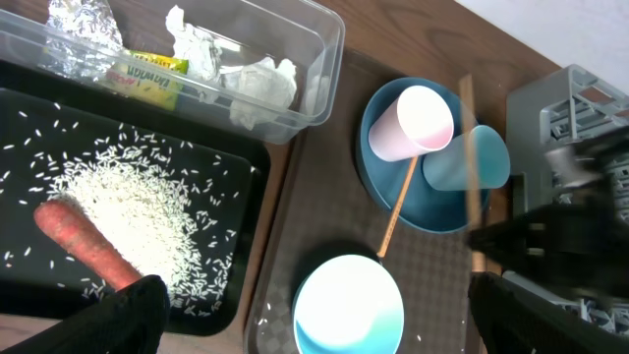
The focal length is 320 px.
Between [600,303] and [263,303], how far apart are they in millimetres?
276

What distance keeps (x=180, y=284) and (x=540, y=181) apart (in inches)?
19.12

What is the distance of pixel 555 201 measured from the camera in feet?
1.401

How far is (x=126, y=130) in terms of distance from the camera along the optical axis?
318 mm

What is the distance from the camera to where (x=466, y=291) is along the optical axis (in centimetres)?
42.6

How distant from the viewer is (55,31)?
0.230 metres

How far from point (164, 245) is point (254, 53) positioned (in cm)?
24.0

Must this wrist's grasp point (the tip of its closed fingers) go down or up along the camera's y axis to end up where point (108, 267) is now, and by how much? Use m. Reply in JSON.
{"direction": "down", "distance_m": 0.044}

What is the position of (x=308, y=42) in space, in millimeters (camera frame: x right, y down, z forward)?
(-10, -154, 365)

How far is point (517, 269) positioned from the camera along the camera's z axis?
0.252m

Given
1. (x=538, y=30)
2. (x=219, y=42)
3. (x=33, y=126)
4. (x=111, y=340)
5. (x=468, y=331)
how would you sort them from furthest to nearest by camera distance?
(x=538, y=30) → (x=468, y=331) → (x=219, y=42) → (x=33, y=126) → (x=111, y=340)

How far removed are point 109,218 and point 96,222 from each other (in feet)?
0.033

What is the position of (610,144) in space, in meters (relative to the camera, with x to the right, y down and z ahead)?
(0.224, -0.025, 0.240)

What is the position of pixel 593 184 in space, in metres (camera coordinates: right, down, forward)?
(0.208, 0.005, 0.238)

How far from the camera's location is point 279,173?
0.368 meters

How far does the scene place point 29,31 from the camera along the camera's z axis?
0.233m

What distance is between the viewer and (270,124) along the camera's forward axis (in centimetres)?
32.3

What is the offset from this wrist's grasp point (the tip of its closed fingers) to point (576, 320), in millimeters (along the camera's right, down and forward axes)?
(54, -5, -31)

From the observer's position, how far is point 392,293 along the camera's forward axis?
339mm

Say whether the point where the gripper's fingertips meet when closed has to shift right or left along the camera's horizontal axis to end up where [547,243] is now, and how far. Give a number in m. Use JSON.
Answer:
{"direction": "right", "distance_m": 0.172}

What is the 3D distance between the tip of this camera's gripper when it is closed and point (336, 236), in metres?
0.284

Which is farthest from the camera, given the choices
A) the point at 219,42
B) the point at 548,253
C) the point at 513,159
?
the point at 513,159

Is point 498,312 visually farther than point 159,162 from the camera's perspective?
No

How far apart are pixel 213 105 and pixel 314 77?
12.1 centimetres

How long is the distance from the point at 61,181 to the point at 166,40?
18.1cm

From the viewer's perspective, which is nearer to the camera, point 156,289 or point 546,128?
point 156,289

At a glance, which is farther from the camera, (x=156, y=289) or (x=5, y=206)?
(x=5, y=206)
